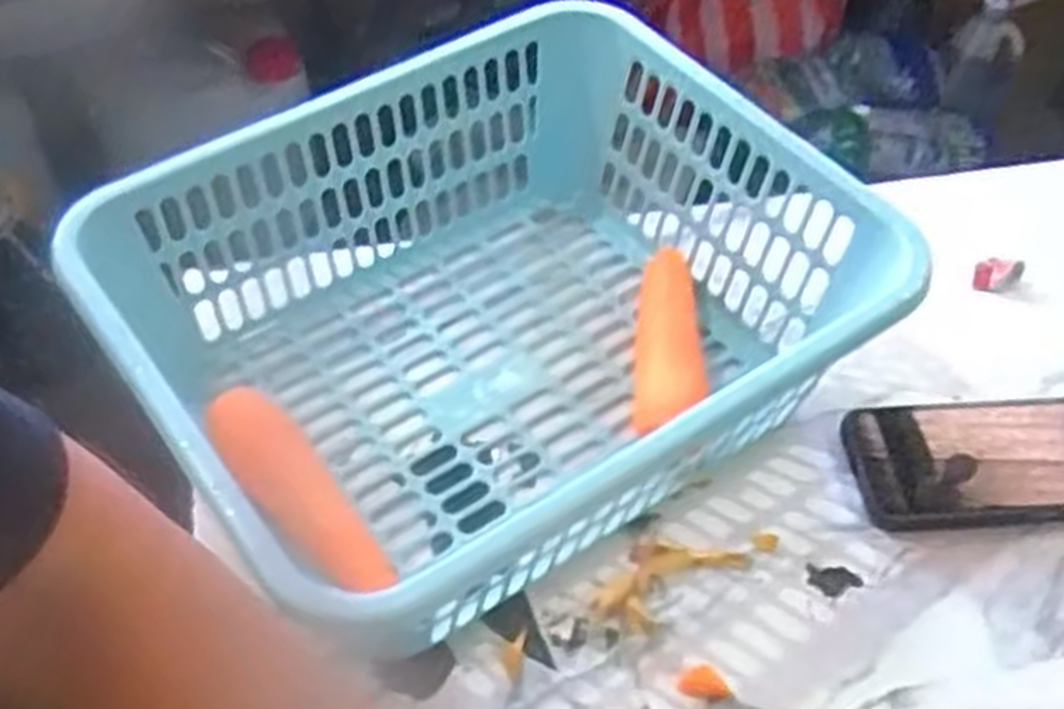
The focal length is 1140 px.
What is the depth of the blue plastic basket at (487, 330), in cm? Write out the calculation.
Opposite edges: (249, 574), (852, 175)
Actual span ≈ 41.4 cm
Span in the image = √((852 − 249)² + (574 − 175)²) = 723 px
Distance = focal length × actual span ÷ span in the image = 1140 × 41.4 ÷ 723 = 65.3 cm
